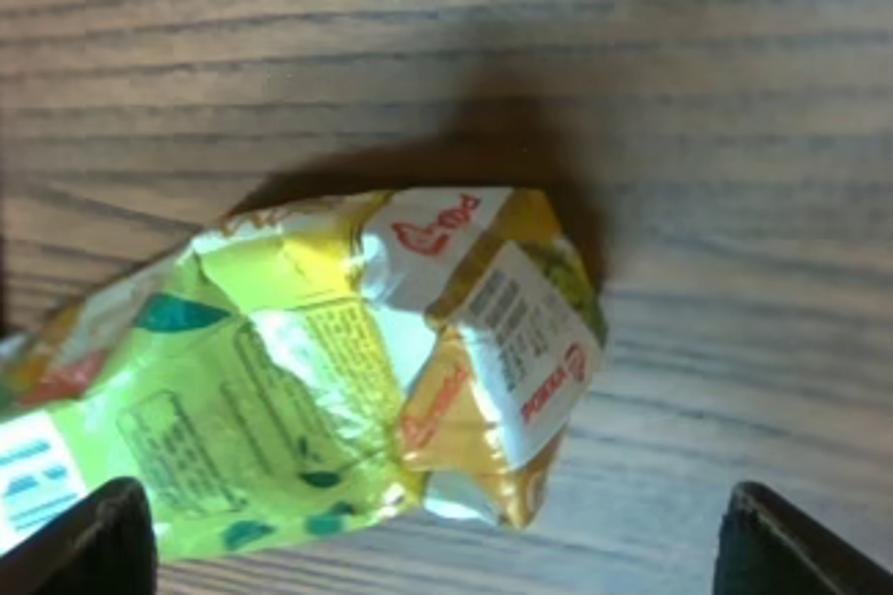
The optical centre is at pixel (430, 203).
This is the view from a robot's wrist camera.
Find the displacement vector from the gripper fingertips to the packet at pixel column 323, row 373, in inches, with components along the camera axes, x right, y down, z forward.
Answer: (-0.6, -0.4, 1.3)
